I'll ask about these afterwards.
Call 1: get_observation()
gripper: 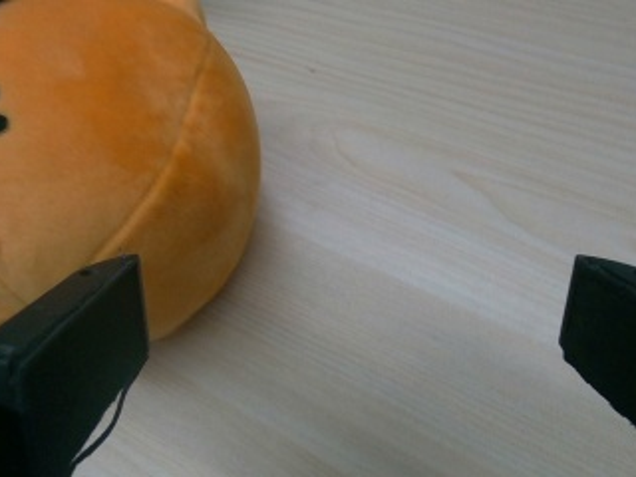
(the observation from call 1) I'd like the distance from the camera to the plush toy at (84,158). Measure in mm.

117mm

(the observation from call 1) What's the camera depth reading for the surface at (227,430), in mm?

170mm

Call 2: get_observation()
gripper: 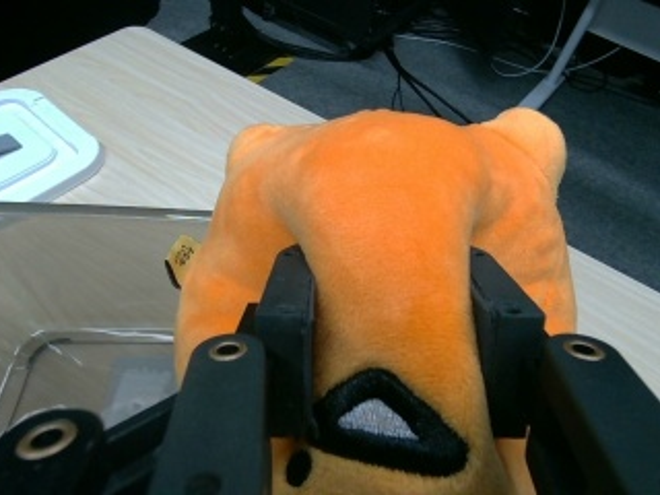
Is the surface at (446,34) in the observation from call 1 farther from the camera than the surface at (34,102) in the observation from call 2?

No

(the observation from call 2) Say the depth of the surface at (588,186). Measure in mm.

1502mm

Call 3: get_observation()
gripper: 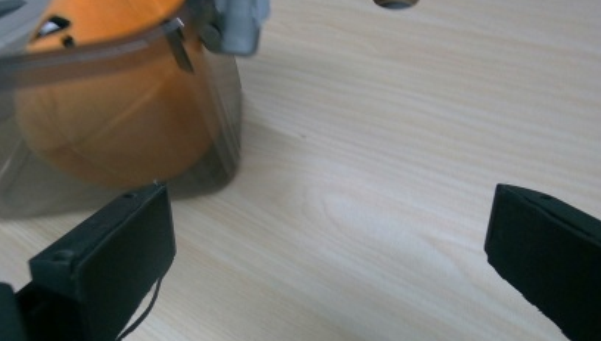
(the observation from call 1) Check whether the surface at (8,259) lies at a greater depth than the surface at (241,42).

No

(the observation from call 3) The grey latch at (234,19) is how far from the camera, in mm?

154mm

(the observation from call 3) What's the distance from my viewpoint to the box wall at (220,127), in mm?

207mm

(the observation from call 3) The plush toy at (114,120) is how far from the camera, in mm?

161mm

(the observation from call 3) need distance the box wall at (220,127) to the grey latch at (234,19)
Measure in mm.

72mm

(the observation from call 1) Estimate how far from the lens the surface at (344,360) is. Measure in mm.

181mm

